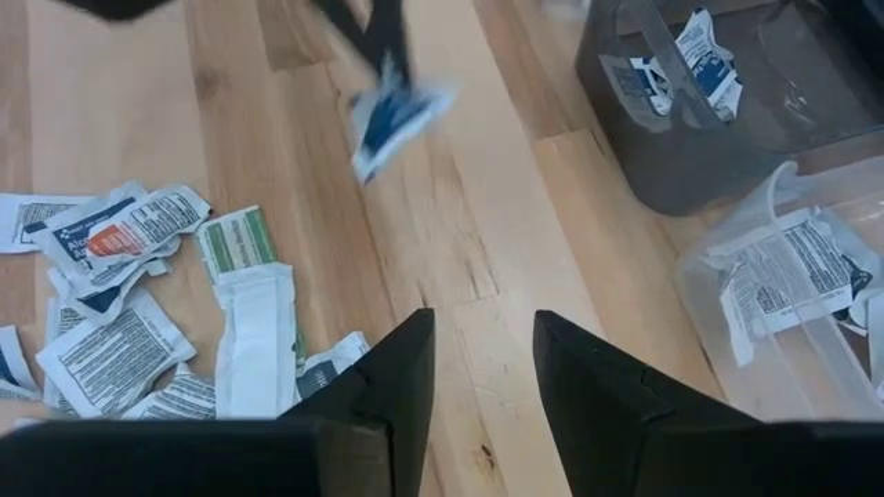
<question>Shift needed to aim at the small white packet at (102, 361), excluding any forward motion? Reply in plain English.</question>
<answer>I'd say 16.4 cm left and 6.2 cm down.</answer>
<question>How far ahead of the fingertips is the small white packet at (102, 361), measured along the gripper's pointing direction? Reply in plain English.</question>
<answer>Around 7.5 cm forward.</answer>
